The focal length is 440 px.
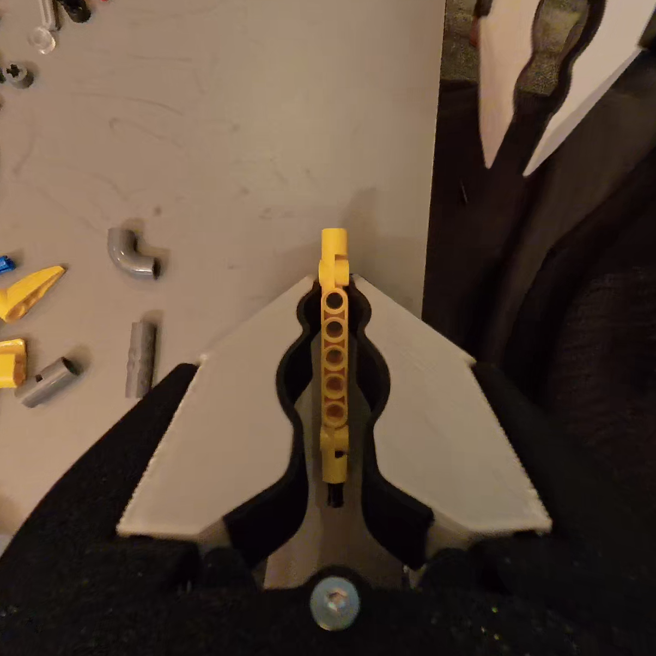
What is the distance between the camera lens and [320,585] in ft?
0.18

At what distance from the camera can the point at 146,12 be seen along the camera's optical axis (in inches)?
6.27

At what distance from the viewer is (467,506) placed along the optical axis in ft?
0.22

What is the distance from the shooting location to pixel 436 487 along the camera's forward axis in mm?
70

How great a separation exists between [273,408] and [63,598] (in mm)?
41

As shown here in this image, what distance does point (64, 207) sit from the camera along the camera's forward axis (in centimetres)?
14.9

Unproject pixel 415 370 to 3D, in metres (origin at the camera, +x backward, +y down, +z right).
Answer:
(-0.094, 0.009, 0.019)

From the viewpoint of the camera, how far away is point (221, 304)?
15.2 cm

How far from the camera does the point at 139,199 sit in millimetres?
152

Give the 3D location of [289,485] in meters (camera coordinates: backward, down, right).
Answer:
(-0.071, 0.025, -0.006)

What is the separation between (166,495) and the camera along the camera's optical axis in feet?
0.23

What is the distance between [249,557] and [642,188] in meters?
0.26

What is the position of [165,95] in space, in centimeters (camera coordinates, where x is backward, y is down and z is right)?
(-15.7, -8.2, -5.7)

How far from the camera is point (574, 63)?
18.6 centimetres
